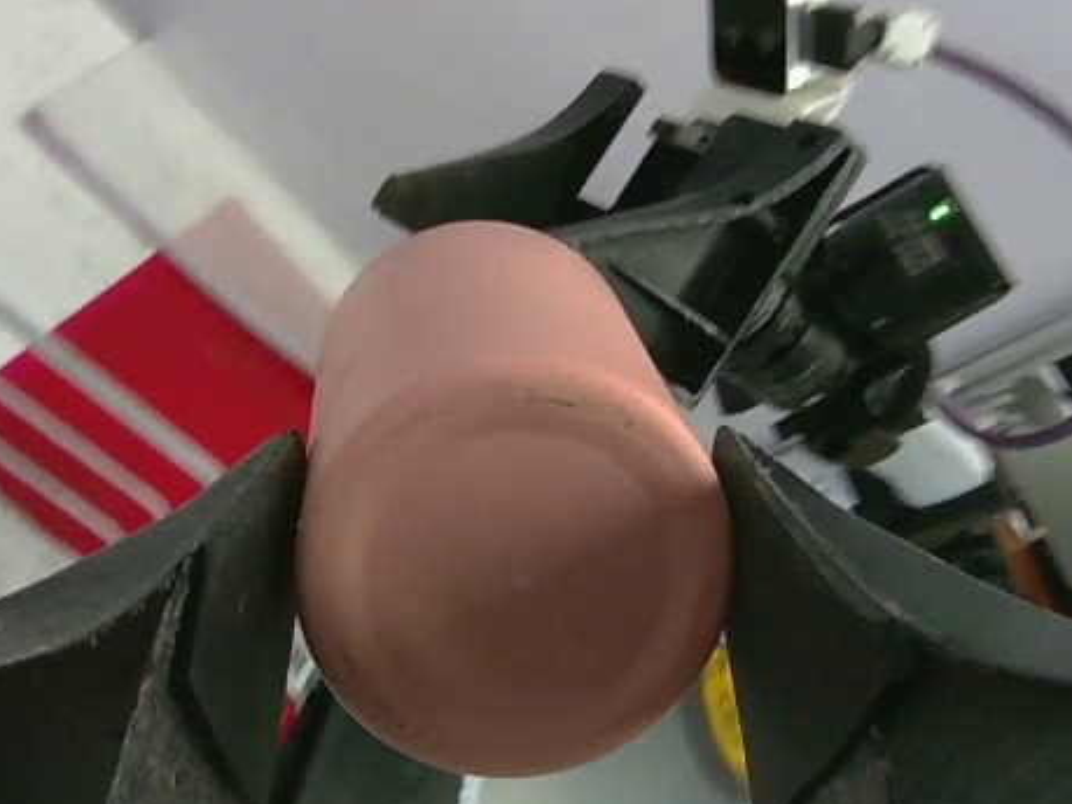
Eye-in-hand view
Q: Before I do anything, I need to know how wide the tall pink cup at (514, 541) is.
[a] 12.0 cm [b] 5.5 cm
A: [b]
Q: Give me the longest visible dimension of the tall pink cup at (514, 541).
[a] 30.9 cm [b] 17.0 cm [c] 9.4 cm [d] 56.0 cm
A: [c]
